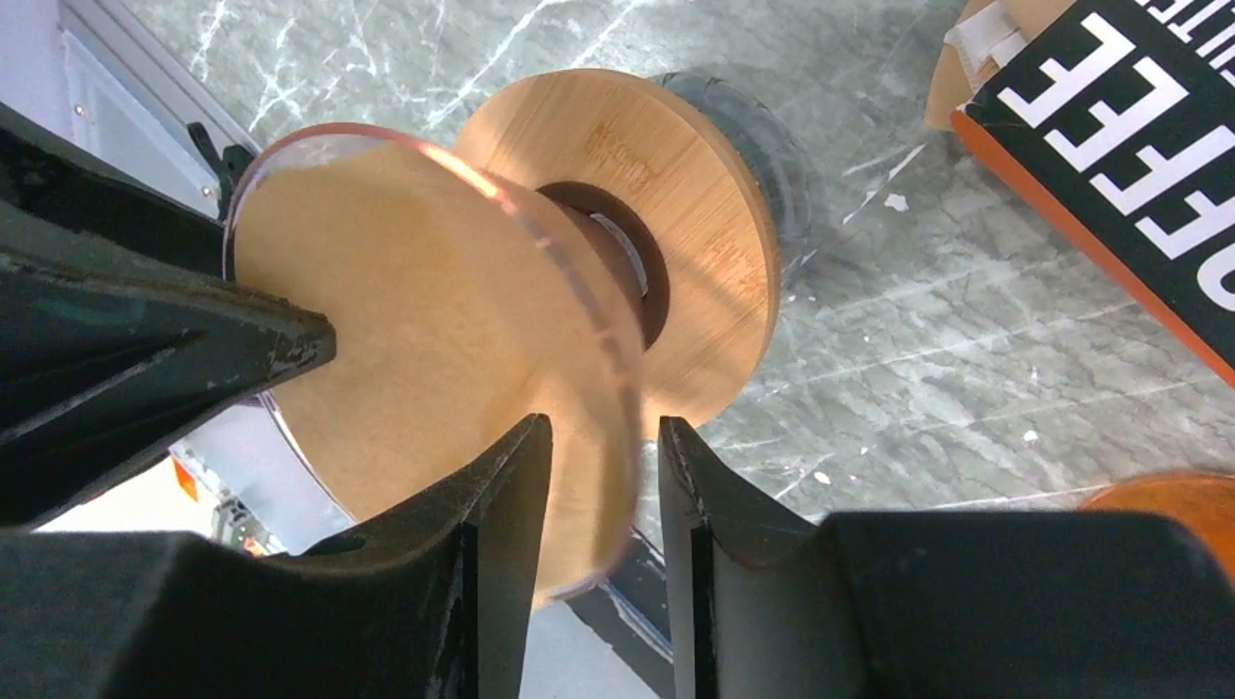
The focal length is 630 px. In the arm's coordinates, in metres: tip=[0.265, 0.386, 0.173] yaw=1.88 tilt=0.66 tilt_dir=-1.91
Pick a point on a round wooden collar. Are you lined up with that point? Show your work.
Round wooden collar: pixel (584, 134)
Where the gripper would land if lowered vertically: (604, 425)
Offset right in the picture: about -0.038 m
Offset up in the picture: about 0.056 m
Picture right, in the arm's axes = (cos(yaw), sin(yaw)) = (cos(1.88), sin(1.88)) = (-0.304, 0.953)
Picture up, in the arm's axes = (-sin(yaw), cos(yaw)) = (-0.953, -0.304)
Move = offset right * picture right + offset up * picture up = -0.038 * (-0.304, 0.953) + 0.056 * (-0.953, -0.304) = (-0.042, -0.053) m
Target = tip + move = (0.265, 0.386) + (-0.042, -0.053) = (0.223, 0.333) m
Length of the move = sqrt((-0.042)^2 + (-0.053)^2) = 0.068 m
Lined up (within 0.02 m)? 0.068 >= 0.02, so no
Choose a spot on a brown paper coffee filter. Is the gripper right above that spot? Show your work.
Brown paper coffee filter: pixel (447, 270)
Where the gripper would land if lowered vertically: (604, 425)
Offset right in the picture: about -0.035 m
Offset up in the picture: about 0.036 m
Picture right, in the arm's axes = (cos(yaw), sin(yaw)) = (cos(1.88), sin(1.88)) = (-0.304, 0.953)
Picture up, in the arm's axes = (-sin(yaw), cos(yaw)) = (-0.953, -0.304)
Move = offset right * picture right + offset up * picture up = -0.035 * (-0.304, 0.953) + 0.036 * (-0.953, -0.304) = (-0.024, -0.044) m
Target = tip + move = (0.265, 0.386) + (-0.024, -0.044) = (0.241, 0.342) m
Length of the move = sqrt((-0.024)^2 + (-0.044)^2) = 0.050 m
Lined up (within 0.02 m)? 0.050 >= 0.02, so no
